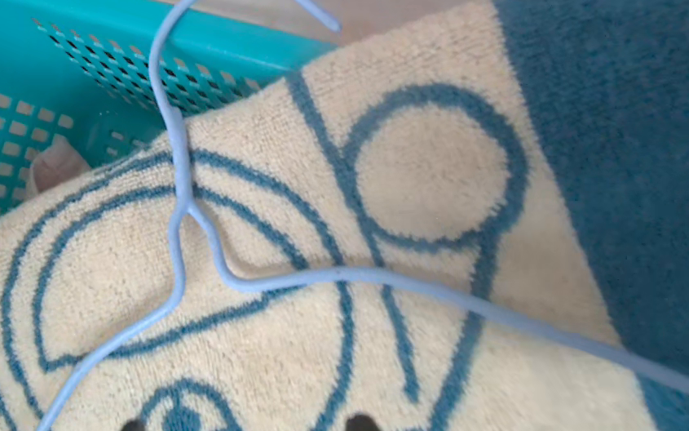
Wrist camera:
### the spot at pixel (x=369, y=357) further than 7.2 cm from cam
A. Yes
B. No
A. Yes

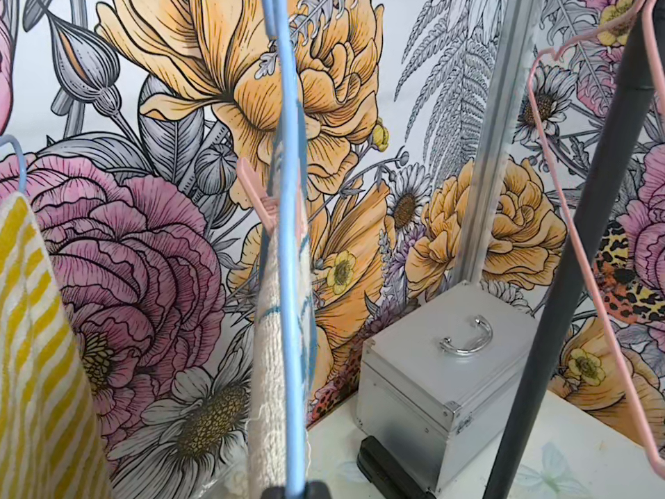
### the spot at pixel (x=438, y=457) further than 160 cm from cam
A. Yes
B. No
B. No

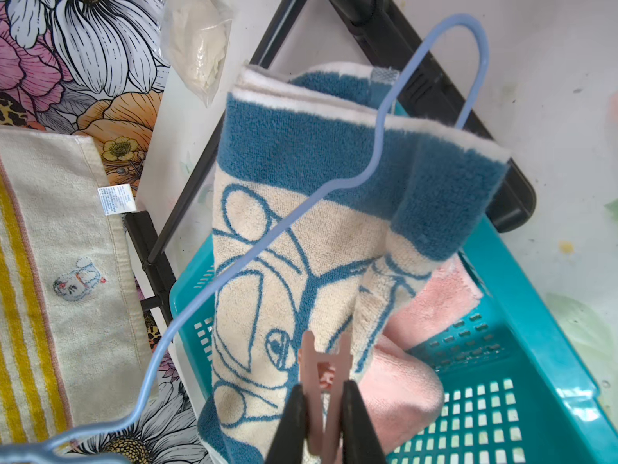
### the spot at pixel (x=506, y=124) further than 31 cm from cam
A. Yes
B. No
B. No

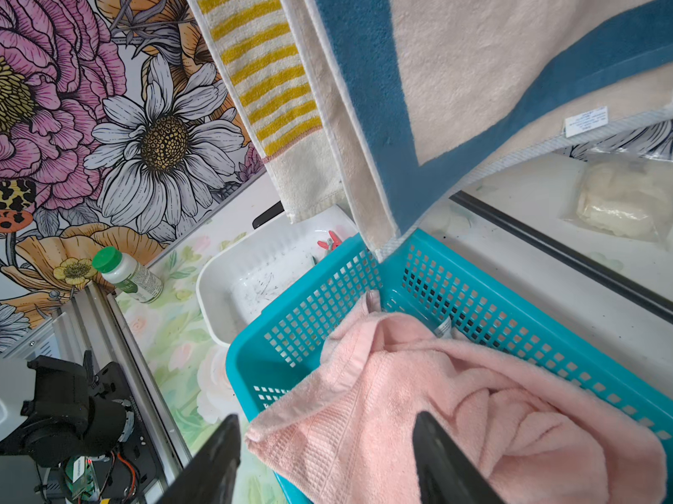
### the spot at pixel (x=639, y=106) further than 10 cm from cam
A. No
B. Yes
B. Yes

